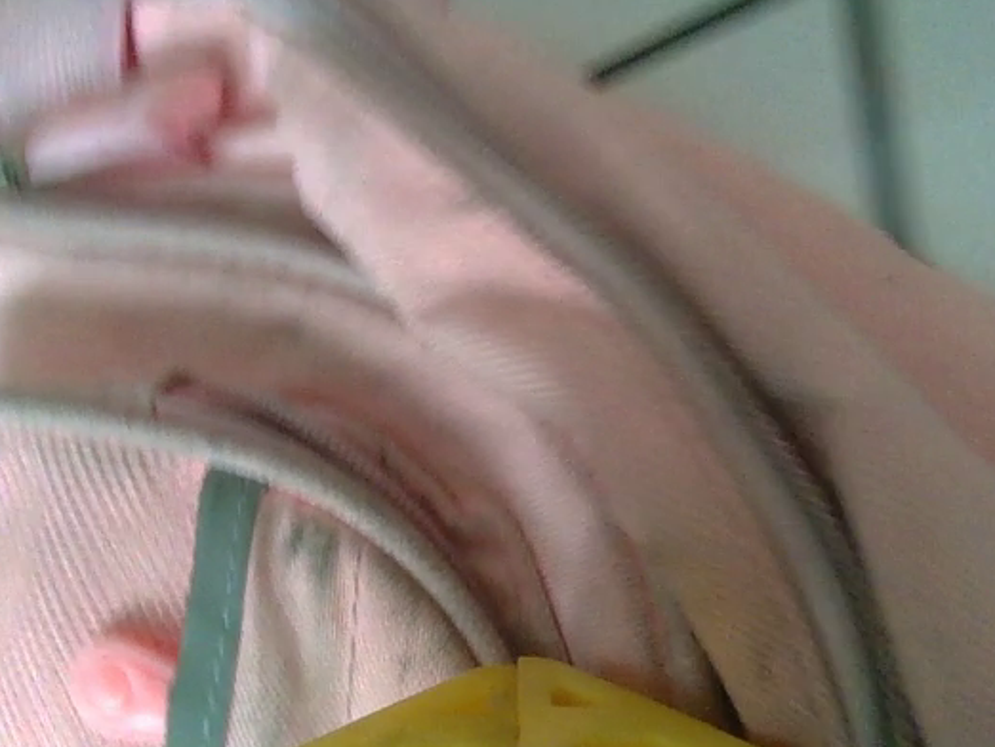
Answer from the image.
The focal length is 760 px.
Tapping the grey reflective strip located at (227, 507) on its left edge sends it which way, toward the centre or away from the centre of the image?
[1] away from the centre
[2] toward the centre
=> [2] toward the centre
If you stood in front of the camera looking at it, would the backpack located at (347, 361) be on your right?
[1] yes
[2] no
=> [1] yes
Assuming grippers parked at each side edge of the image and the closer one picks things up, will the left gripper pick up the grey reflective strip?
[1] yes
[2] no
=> [1] yes
